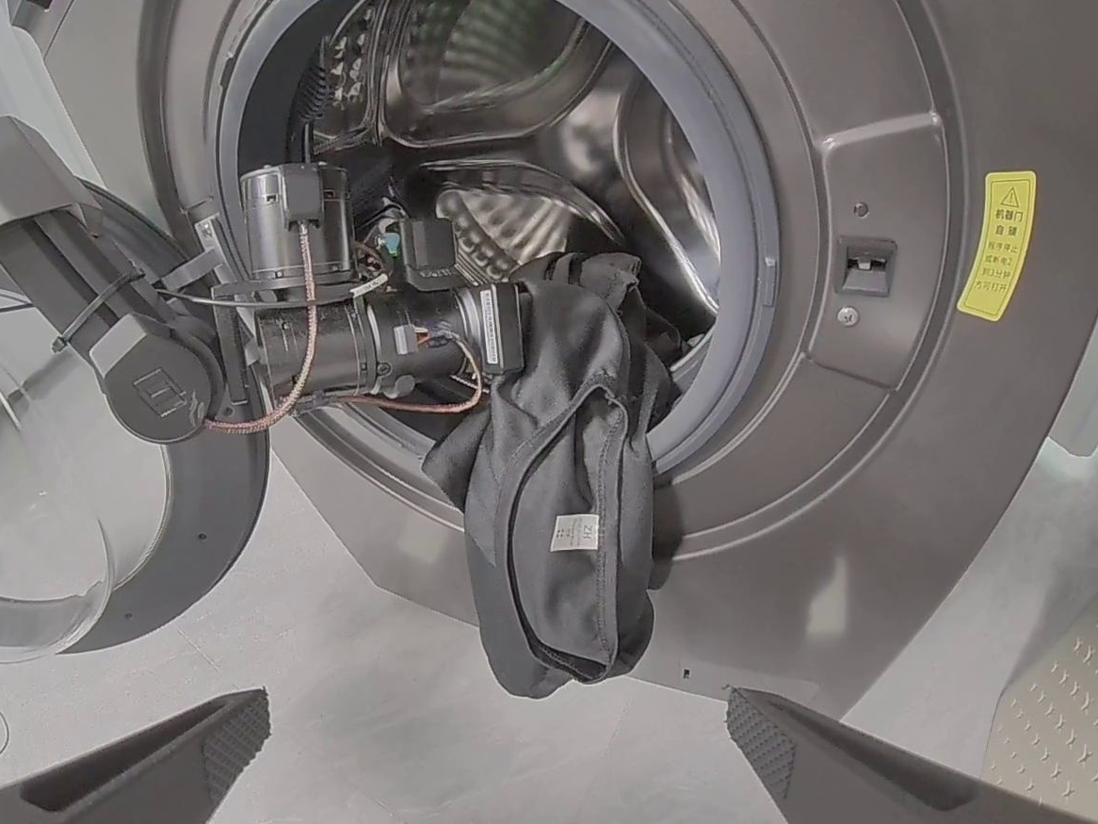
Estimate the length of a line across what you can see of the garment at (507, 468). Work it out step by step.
Real size ~ 14.5 cm
Edge pixels: (425, 461), (653, 482)
Size in pixels = sqrt((653 - 425)**2 + (482 - 461)**2) = 229 px
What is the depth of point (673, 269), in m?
0.433
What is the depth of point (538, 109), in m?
0.403
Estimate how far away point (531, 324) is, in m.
0.286
